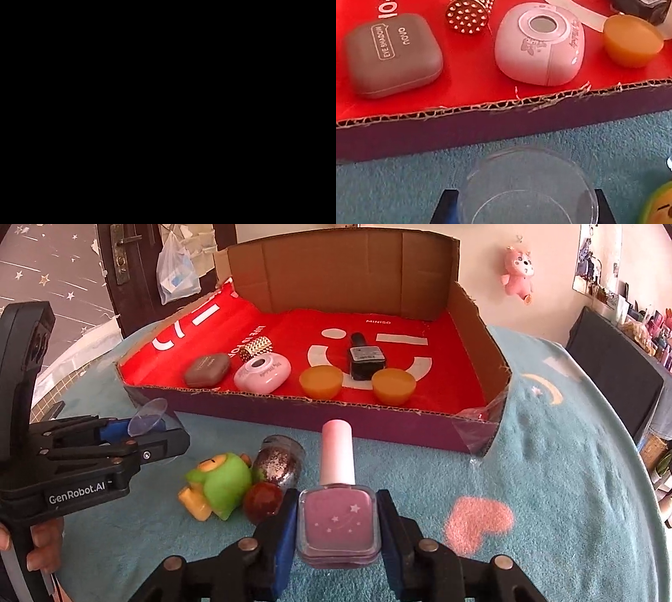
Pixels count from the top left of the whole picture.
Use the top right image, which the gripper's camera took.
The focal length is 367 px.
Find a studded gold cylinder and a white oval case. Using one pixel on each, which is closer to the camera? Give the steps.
Studded gold cylinder: pixel (472, 5), depth ~ 19.5 cm
White oval case: pixel (540, 52), depth ~ 17.4 cm
Depths: 17.4 < 19.5
Closer to the camera: white oval case
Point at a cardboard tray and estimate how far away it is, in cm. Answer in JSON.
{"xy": [500, 123], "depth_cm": 14.3}
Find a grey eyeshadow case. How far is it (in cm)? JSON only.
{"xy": [393, 62], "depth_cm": 16.6}
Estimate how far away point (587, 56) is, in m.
0.21
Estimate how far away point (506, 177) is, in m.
0.10
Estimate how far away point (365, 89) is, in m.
0.16
